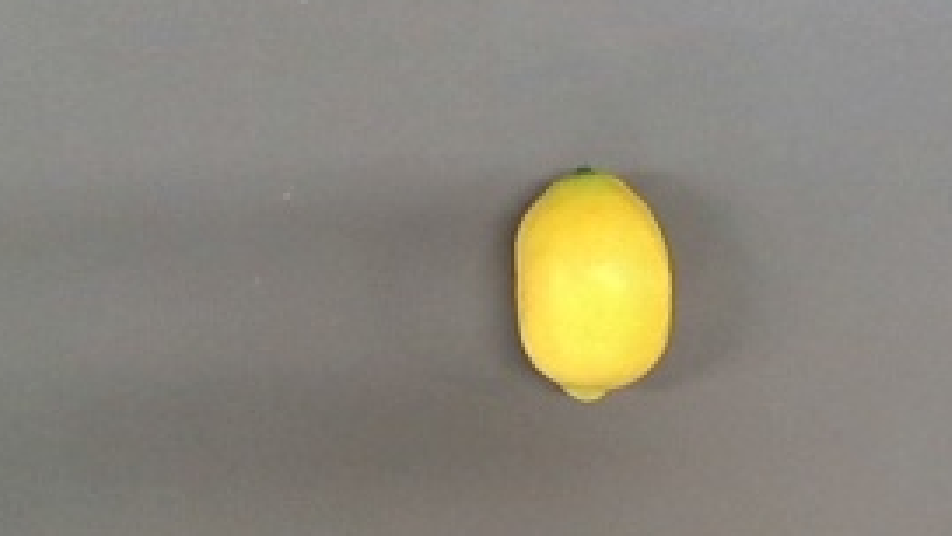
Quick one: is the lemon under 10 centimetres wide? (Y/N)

Y.

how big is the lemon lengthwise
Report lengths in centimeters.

Roughly 9.1 centimetres.

